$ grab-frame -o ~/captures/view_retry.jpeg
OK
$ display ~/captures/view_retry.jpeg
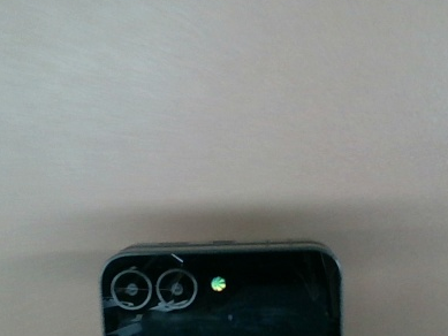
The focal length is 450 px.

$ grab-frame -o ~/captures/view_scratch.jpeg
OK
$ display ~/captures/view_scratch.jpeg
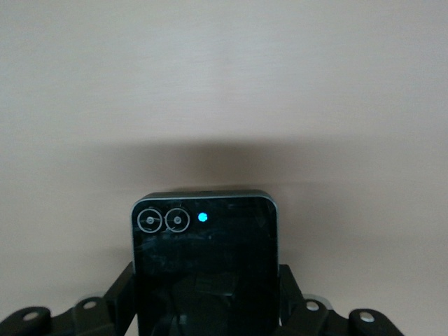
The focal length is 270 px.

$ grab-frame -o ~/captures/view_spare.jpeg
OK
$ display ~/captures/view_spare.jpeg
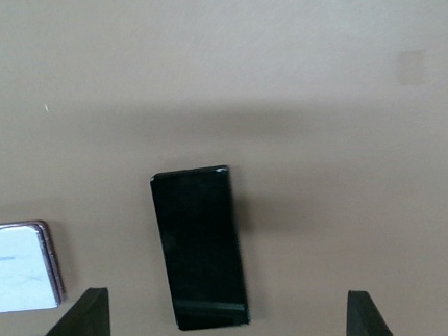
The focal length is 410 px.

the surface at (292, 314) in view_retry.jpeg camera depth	12.6 centimetres
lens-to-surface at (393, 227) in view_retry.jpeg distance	20.7 centimetres
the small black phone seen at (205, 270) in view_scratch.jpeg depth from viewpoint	13.3 centimetres
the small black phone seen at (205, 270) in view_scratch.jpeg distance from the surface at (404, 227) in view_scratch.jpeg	14.2 centimetres
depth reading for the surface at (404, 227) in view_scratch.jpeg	18.4 centimetres
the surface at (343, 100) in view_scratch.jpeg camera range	16.5 centimetres
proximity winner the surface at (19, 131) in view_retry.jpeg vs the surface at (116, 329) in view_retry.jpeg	the surface at (116, 329) in view_retry.jpeg
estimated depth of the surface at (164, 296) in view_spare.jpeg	40.6 centimetres
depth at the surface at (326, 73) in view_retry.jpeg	20.3 centimetres
